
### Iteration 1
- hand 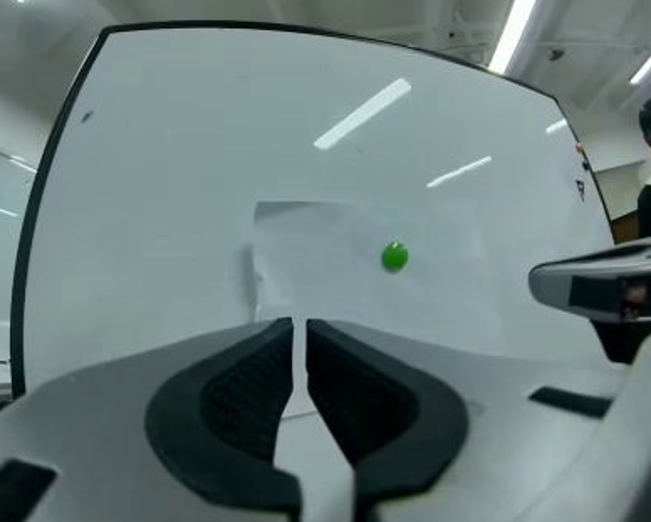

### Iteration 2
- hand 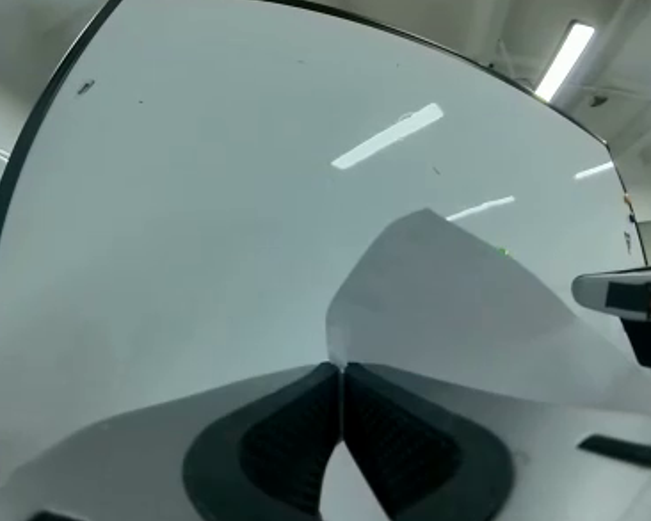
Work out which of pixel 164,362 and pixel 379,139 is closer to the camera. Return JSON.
{"answer": "pixel 164,362"}

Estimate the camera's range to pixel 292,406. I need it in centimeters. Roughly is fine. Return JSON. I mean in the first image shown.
{"answer_cm": 24}

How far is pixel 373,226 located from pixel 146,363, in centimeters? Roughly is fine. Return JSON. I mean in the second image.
{"answer_cm": 21}

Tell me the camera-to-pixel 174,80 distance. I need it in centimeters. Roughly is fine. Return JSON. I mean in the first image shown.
{"answer_cm": 26}

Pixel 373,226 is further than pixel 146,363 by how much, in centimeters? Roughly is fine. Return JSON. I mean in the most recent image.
{"answer_cm": 7}

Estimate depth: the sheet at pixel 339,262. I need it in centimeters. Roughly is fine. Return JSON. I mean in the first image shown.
{"answer_cm": 28}

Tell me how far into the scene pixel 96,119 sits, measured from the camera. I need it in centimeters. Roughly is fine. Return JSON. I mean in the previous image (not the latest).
{"answer_cm": 22}

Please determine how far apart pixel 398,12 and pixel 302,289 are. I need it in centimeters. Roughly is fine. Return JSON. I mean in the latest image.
{"answer_cm": 307}

